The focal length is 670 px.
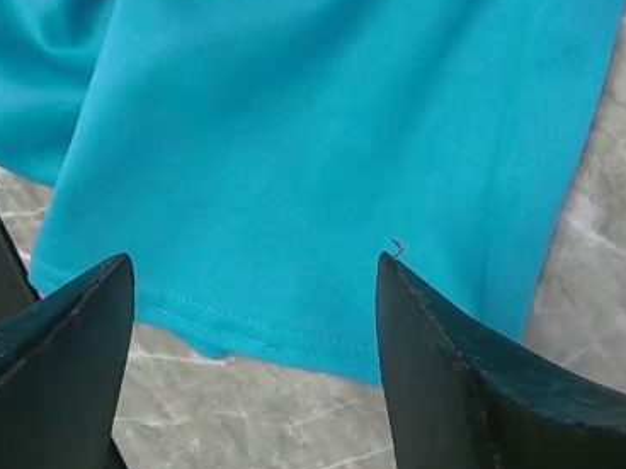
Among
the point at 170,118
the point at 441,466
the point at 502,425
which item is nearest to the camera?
the point at 502,425

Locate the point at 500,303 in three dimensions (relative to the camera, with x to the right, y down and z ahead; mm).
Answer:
(66, 24, 243)

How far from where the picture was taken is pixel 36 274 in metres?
0.28

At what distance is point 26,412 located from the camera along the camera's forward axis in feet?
0.28

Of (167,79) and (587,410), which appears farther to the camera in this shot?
(167,79)

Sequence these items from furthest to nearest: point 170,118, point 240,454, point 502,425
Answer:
1. point 240,454
2. point 170,118
3. point 502,425

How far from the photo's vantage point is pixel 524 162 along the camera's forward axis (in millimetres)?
225

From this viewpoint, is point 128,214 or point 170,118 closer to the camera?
point 170,118

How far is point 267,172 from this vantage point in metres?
0.25

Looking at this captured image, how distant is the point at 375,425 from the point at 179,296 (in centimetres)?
9.5

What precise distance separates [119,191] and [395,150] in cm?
10.6

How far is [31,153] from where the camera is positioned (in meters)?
0.28

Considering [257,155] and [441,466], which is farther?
[257,155]

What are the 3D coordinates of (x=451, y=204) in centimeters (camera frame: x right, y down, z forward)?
(4.8, -1.1, 23.9)

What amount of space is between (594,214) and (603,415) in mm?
172

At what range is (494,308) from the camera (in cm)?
24.5

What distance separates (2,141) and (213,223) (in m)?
0.10

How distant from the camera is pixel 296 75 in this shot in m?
0.23

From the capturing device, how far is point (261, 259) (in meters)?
0.26

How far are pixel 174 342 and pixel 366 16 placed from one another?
0.17m

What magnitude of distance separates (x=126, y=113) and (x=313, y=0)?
0.257 ft

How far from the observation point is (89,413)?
0.380ft

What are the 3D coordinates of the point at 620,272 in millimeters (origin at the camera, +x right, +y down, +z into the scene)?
(101, 12, 227)
